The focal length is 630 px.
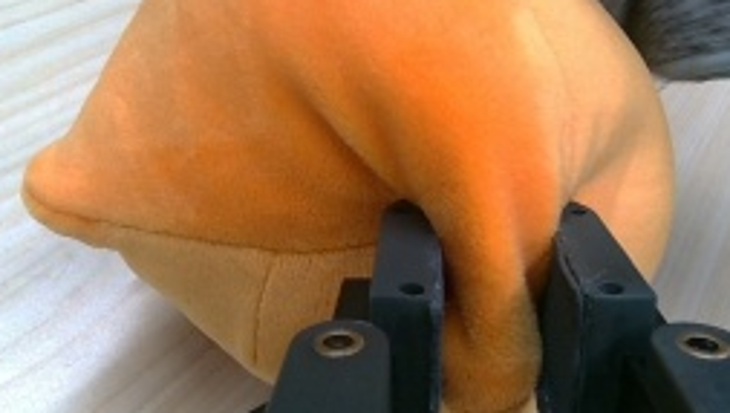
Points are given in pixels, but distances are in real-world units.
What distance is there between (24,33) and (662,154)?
22.2 centimetres

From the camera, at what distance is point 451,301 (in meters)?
0.091

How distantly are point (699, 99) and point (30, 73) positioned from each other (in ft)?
1.075

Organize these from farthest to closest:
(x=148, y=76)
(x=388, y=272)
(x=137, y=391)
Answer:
(x=137, y=391) > (x=148, y=76) > (x=388, y=272)

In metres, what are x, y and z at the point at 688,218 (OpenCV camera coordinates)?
(0.145, 0.005, 0.266)

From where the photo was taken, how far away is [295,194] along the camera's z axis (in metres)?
0.099

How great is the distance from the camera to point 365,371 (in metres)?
0.066

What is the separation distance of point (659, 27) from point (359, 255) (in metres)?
0.107

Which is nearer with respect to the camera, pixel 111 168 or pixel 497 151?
pixel 497 151

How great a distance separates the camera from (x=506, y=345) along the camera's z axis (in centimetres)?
8.8

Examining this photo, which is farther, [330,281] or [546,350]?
[330,281]

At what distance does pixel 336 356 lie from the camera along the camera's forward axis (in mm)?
69

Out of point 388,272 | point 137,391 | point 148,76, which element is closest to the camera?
point 388,272

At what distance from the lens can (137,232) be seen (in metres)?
0.118

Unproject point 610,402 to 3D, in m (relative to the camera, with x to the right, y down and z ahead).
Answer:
(0.031, 0.025, 0.075)

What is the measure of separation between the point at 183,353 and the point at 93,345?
0.022 m

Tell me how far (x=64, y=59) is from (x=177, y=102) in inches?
6.29

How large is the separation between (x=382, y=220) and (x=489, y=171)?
19 millimetres

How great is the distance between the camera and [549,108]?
0.268 ft

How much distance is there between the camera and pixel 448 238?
87 mm

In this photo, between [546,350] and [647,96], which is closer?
[546,350]

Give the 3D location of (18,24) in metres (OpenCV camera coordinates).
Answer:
(-0.124, -0.066, 0.241)

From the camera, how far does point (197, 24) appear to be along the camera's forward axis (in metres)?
0.095
